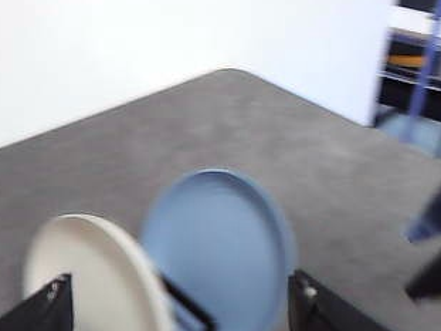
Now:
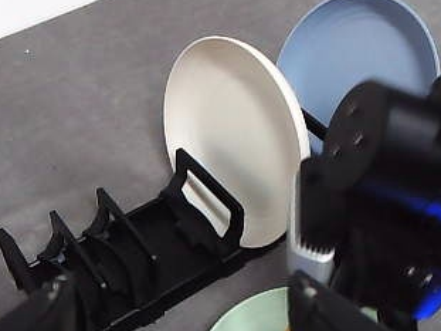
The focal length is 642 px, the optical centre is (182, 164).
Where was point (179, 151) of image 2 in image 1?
hidden
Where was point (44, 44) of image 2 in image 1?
out of view
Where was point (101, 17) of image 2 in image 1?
out of view
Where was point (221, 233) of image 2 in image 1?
out of view
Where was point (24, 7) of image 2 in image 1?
out of view
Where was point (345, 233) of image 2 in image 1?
moved
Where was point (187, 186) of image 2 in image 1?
out of view
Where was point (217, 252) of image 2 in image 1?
out of view
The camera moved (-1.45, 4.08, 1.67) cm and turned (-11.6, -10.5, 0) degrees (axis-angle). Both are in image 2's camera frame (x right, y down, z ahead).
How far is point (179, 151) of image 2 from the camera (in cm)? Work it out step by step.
In image 1: hidden, so can't triangulate
Depth by eye ≈ 64.4 cm
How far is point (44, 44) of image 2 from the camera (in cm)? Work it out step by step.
In image 1: out of view, so can't triangulate
Depth by eye ≈ 91.1 cm
